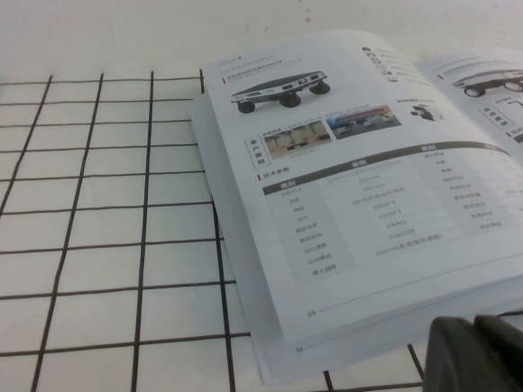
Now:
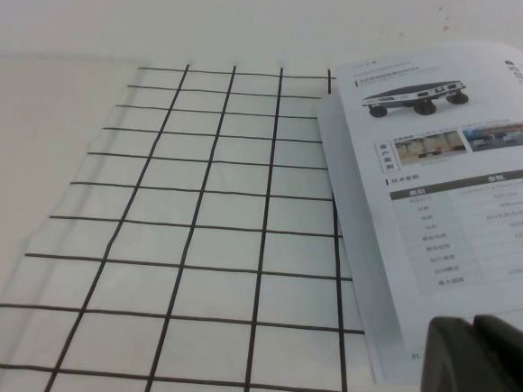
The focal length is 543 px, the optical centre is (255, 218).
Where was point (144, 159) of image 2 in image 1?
[7, 182]
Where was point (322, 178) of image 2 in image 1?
[200, 181]
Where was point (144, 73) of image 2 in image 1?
[3, 89]
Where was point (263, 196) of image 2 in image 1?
[141, 207]
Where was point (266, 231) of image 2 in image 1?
[145, 243]
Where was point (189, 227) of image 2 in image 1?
[61, 250]
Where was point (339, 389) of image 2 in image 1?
out of view
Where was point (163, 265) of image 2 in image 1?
[33, 296]
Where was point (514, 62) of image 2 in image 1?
[371, 48]
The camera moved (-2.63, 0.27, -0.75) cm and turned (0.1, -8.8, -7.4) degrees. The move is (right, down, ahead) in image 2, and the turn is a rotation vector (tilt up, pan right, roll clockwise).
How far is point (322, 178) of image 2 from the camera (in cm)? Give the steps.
In image 1: (200, 181)
Lens distortion: small
Without the rotation = (200, 181) rotated by (-0.1, 8.8, 7.4) degrees = (289, 181)
Shift in x = 289 - 322 = -33 px
Pixels from centre = 289 - 255 = 34 px
Depth = (focal length * move right - pixels from centre * move ahead) / shift = (543 * (-2.63) - 34 * (-0.75)) / (-33) = (-1428.09 - (-25.5)) / (-33) = -1402.59 / (-33) = 42.5 cm
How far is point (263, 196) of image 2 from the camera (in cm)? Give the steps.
In image 1: (141, 207)
Lens distortion: small
Without the rotation = (141, 207) rotated by (-0.1, 8.8, 7.4) degrees = (228, 199)
Shift in x = 228 - 263 = -35 px
Pixels from centre = 228 - 255 = -27 px
Depth = (focal length * move right - pixels from centre * move ahead) / shift = (543 * (-2.63) - (-27) * (-0.75)) / (-35) = (-1428.09 - 20.25) / (-35) = -1448.34 / (-35) = 41.4 cm
